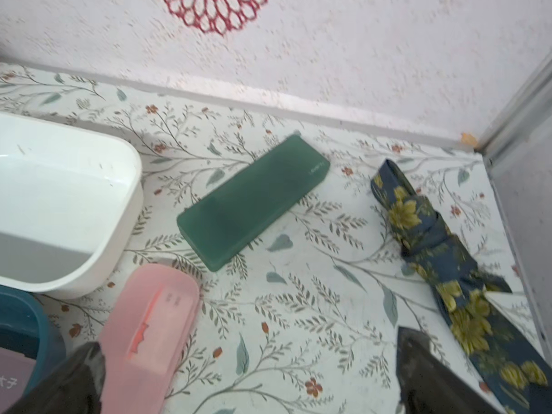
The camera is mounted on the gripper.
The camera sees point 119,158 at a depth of 13.3 inches.
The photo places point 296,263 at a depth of 13.8 inches.
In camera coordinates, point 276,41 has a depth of 16.9 inches.
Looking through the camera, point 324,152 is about 17.4 inches away.
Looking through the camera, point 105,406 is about 9.9 inches away.
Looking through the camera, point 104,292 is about 12.0 inches away.
